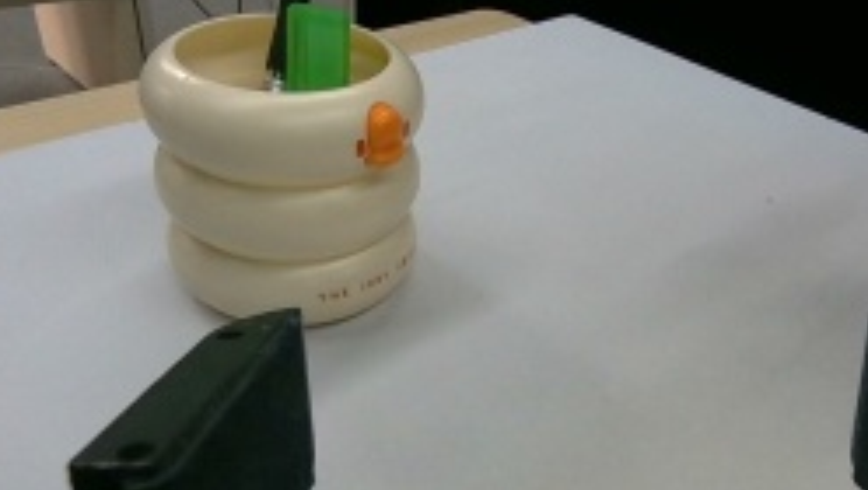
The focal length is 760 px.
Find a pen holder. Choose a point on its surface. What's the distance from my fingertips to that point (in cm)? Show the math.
Where the fingertips would meet: at (589, 348), depth ≈ 11.4 cm
Pen holder: at (285, 166), depth ≈ 25.9 cm
Ahead = object depth - fingertip depth = 25.9 - 11.4 = 14.5 cm
Right of the fingertips ≈ -9.1 cm
Down from the fingertips ≈ -5.3 cm
Straight-line distance = √(ahead² + right² + down²) = √(14.5² + (-9.1)² + (-5.3)²) = 17.9 cm
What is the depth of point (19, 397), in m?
0.262
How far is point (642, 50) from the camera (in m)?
0.633
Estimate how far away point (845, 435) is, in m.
0.301
